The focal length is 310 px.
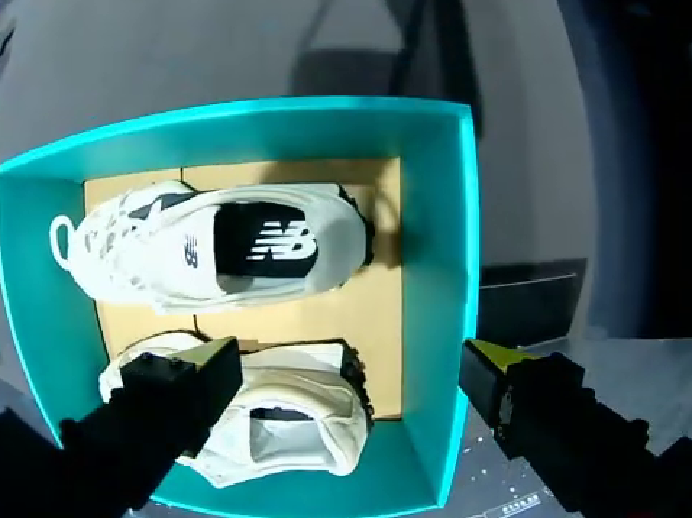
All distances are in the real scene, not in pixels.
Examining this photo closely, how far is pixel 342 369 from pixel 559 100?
15.87 inches

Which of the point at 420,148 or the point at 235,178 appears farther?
the point at 235,178

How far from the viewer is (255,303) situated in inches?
7.33

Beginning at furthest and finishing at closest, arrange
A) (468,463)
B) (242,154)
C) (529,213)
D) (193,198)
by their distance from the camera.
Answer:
(468,463) > (529,213) > (242,154) > (193,198)

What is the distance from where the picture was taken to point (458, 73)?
26.6 cm

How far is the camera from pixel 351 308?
29.2 cm

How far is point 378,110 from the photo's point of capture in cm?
13.7

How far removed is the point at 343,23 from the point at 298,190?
214 millimetres

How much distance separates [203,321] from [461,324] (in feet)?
0.80

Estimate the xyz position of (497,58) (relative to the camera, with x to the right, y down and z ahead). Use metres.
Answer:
(0.172, -0.228, 0.264)

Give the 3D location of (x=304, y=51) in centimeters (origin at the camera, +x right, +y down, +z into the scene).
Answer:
(-4.4, -20.5, 25.2)

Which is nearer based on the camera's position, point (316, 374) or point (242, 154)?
point (242, 154)

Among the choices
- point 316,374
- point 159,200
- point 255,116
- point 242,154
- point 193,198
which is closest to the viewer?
point 255,116

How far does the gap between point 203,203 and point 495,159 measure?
27.9 centimetres

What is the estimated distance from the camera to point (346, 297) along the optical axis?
290 millimetres

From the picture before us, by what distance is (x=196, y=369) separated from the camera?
3.03 inches

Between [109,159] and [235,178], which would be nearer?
[109,159]

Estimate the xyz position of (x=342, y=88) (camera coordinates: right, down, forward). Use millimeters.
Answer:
(-5, -163, 263)

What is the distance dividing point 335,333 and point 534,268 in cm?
23.8

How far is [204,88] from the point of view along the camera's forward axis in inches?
9.89

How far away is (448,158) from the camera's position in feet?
0.54

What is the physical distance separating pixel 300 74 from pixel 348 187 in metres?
0.12

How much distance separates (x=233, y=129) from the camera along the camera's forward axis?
156 mm
